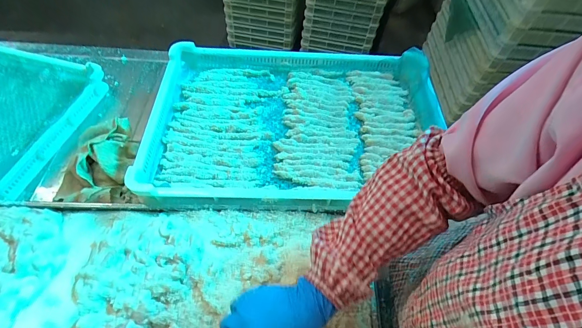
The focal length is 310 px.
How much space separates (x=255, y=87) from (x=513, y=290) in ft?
2.09

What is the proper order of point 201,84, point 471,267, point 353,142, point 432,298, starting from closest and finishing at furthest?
point 471,267
point 432,298
point 353,142
point 201,84

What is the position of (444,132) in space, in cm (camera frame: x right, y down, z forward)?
(18.2, -3.7, 37.1)

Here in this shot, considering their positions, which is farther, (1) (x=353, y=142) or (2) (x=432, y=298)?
(1) (x=353, y=142)

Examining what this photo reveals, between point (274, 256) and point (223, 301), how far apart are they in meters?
0.10

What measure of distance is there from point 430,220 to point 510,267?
0.13 m

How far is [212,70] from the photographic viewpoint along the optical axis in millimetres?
774

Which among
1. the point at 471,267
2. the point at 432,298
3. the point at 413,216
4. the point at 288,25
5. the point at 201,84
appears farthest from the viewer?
the point at 201,84

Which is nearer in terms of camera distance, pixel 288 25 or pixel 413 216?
pixel 413 216

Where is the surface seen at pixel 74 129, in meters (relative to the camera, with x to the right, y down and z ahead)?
(-0.512, -0.081, 0.742)

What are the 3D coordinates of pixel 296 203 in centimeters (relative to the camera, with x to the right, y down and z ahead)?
(1.0, 6.7, 52.9)

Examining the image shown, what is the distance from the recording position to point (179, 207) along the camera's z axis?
0.53 meters

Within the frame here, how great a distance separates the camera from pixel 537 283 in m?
0.19

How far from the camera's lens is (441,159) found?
35.4cm

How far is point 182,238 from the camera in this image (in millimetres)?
486

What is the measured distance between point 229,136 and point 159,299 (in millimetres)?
317

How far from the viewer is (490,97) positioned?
1.032ft

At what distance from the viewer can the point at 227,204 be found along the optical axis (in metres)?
0.53

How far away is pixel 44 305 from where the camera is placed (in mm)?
428

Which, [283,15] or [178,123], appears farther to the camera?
[178,123]

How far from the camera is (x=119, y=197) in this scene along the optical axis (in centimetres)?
57.8

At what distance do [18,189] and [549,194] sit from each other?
32.81 inches

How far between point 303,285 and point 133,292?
252 mm
